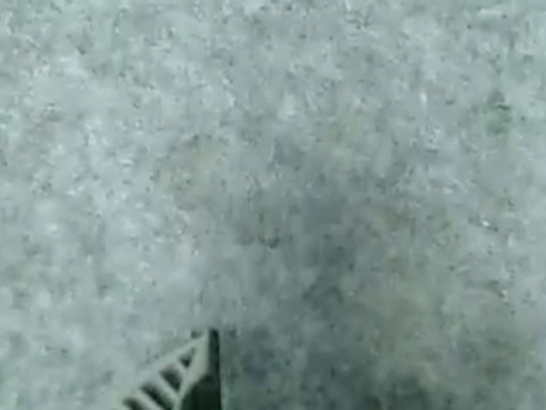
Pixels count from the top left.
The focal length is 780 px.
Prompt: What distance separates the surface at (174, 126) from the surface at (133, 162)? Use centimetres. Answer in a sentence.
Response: The Euclidean distance from the surface at (174, 126) to the surface at (133, 162) measures 1.1 centimetres.

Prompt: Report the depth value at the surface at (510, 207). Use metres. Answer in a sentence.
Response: Relative to the camera, the surface at (510, 207) sits at a depth of 0.171 metres.

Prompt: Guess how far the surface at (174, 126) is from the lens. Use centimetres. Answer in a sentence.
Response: The surface at (174, 126) appears at a camera distance of 15.5 centimetres.

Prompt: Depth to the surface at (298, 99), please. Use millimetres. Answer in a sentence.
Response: The estimated depth of the surface at (298, 99) from the camera is 165 millimetres.

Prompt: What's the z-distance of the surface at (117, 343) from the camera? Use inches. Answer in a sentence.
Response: The z-distance from the camera to the surface at (117, 343) is 5.6 inches.

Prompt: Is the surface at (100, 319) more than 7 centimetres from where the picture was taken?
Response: yes

